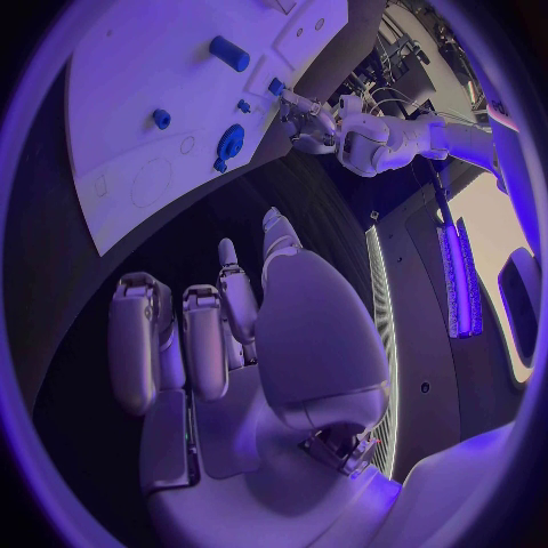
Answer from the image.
[request] Which one is deeper in the image, point (244,167) or point (215,130)?
1. point (244,167)
2. point (215,130)
[reply] 1
[request] Checking: how far is point (354,211) from my camera right now?
1. 2.4m
2. 4.7m
[reply] 1
[request] For the log: distance between point (299,199) and point (335,172)?
1. 1.6m
2. 0.9m
[reply] 1
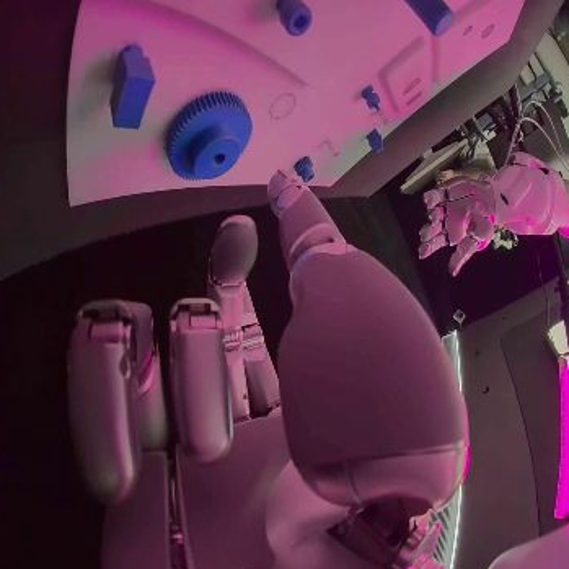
[request] Which one is deeper in the image, the gear seen at (209,136) or the blue block seen at (132,82)?
1. the gear
2. the blue block
[reply] 1
[request] Checking: how far is point (432,304) from my camera right now?
1. 2.3m
2. 7.4m
3. 5.0m
4. 3.4m
[reply] 1
[request] For the log: distance between point (264,162) and the gear seen at (209,136)?
[reply] 0.1m.
